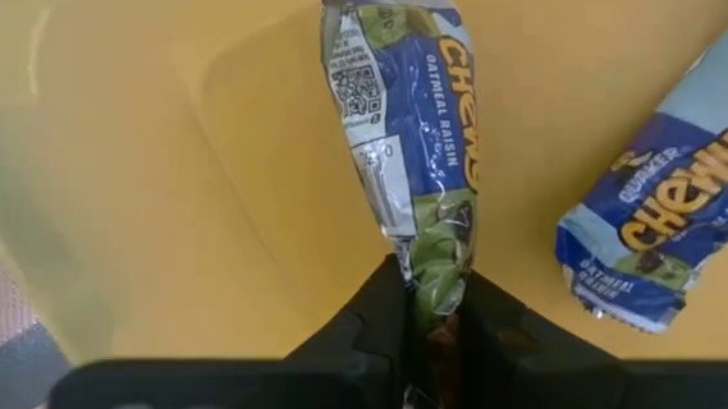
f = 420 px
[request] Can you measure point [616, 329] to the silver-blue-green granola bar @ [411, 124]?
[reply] Looks like 4 inches.
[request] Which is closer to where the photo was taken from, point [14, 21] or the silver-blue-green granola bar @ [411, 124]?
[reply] It looks like the silver-blue-green granola bar @ [411, 124] is nearer.
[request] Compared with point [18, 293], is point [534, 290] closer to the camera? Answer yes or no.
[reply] Yes.
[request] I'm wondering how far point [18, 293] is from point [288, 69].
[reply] Somewhere around 5 inches.
